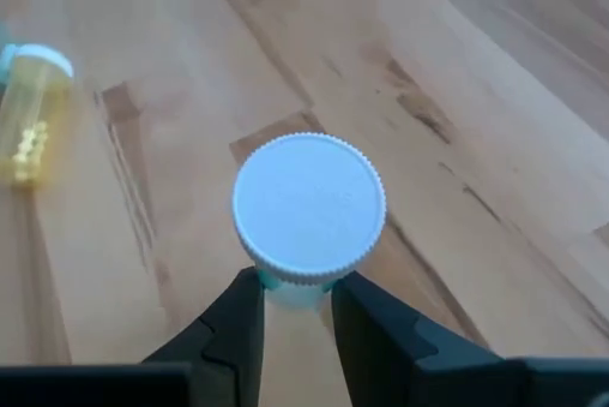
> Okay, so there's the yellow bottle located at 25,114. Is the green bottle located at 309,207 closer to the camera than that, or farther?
Closer.
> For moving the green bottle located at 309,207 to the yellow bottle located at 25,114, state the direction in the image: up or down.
Up.
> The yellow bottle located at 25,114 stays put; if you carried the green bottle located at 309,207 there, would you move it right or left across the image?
Left.
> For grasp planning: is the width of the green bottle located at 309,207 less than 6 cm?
Yes.
